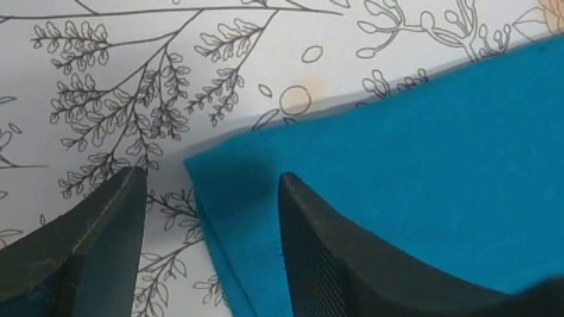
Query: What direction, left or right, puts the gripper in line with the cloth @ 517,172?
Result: Right.
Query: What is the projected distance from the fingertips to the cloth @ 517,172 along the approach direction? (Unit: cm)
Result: 1.7 cm.
